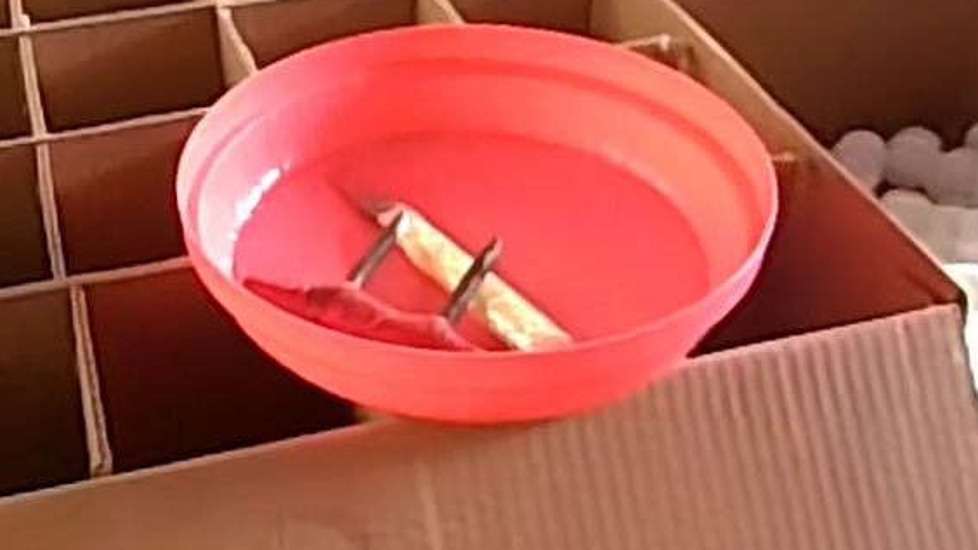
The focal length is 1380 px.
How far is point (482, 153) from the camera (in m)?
0.550
